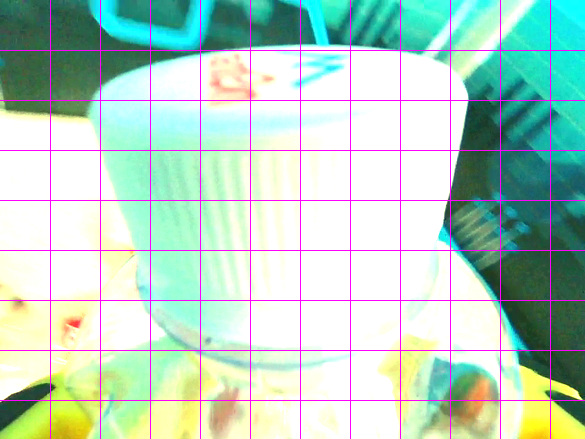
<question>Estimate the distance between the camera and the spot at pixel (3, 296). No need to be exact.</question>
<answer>301mm</answer>
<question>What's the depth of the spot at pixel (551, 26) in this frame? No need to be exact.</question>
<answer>618mm</answer>
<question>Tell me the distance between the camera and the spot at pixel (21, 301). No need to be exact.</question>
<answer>315mm</answer>
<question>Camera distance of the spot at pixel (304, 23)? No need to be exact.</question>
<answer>548mm</answer>
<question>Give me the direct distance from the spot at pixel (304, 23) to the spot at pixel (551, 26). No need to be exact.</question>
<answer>442mm</answer>
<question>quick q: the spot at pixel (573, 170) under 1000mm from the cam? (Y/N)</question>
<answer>Y</answer>
